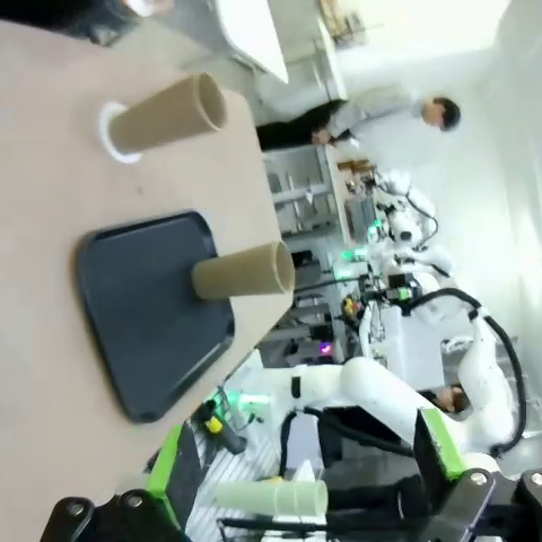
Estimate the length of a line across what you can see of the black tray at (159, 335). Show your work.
Actual span ≈ 26.3 cm
Edge pixels: (135, 223), (181, 395)
Span in the image = √((181 − 135)² + (395 − 223)²) = 178 px
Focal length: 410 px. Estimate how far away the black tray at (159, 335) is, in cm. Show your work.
Distance = focal length × actual span / span in the image = 410 × 26.3 / 178 = 60.6 cm
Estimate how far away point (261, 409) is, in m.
1.03
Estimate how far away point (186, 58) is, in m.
2.55
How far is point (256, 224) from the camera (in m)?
1.00
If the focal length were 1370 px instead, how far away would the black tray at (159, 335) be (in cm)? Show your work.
Distance = focal length × actual span / span in the image = 1370 × 26.3 / 178 = 202.4 cm
